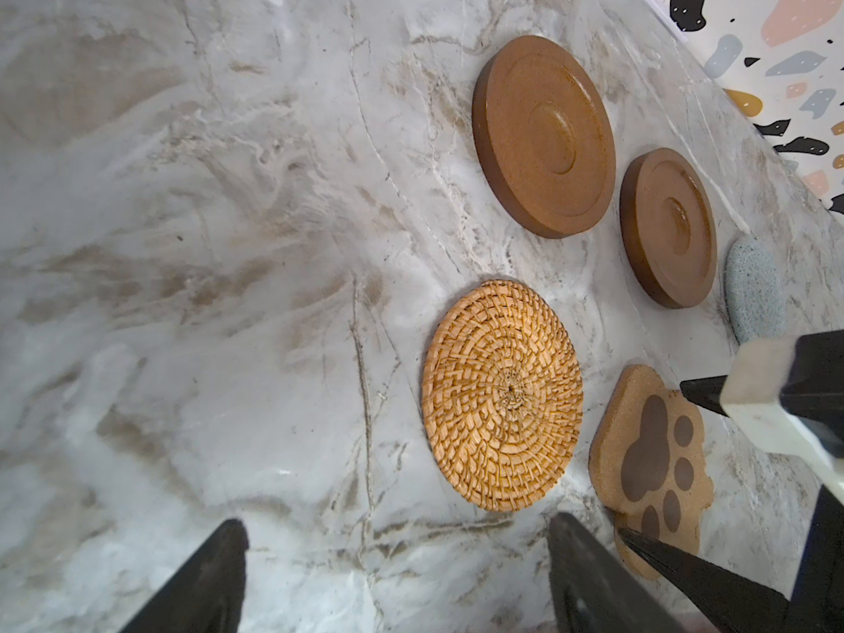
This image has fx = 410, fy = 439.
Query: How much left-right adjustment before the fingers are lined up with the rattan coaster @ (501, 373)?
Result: From here, 52 mm to the right.
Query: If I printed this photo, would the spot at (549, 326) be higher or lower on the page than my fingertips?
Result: In the photo, the spot at (549, 326) appears higher than the fingertips.
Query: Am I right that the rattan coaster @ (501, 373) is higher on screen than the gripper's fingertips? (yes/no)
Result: Yes.
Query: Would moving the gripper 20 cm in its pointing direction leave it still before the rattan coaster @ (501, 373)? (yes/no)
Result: No
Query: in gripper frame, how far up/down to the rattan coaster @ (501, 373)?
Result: Go 32 mm down.
